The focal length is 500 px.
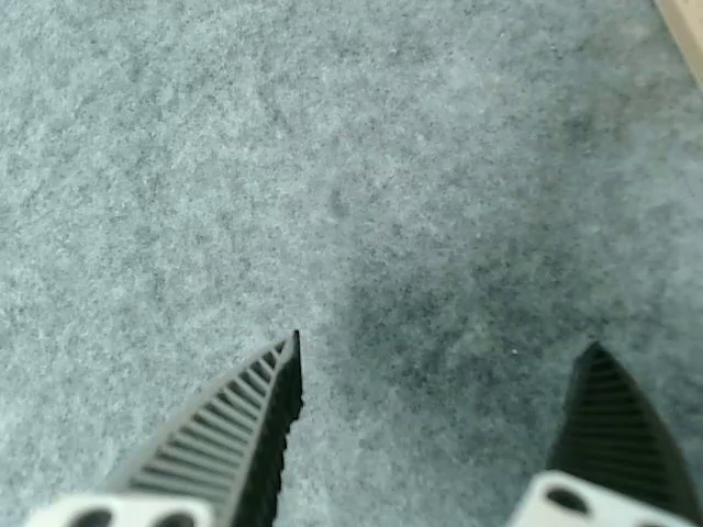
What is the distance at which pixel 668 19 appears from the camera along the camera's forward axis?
12.4 cm

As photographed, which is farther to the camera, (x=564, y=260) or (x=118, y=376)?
(x=118, y=376)

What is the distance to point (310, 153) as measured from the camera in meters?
0.15

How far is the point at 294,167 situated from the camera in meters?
0.15

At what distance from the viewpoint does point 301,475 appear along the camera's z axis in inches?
5.51

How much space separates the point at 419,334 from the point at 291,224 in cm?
4.8

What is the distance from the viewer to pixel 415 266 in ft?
0.44

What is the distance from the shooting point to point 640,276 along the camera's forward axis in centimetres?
12.1

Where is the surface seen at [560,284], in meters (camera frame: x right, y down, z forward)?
(0.057, 0.006, 0.127)

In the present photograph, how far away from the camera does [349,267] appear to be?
0.14 meters

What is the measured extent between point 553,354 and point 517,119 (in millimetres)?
62

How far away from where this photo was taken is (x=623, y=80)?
0.13 meters

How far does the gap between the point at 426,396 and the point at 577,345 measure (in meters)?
0.04

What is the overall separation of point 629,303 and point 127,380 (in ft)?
0.47

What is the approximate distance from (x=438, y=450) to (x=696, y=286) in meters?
0.07

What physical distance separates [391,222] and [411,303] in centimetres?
2.3

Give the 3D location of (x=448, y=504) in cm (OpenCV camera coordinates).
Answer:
(2.9, 6.4, 13.0)

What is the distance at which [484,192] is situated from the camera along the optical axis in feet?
0.43

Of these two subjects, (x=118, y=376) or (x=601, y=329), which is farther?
(x=118, y=376)

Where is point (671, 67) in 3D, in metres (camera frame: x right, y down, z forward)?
(0.083, -0.048, 0.124)
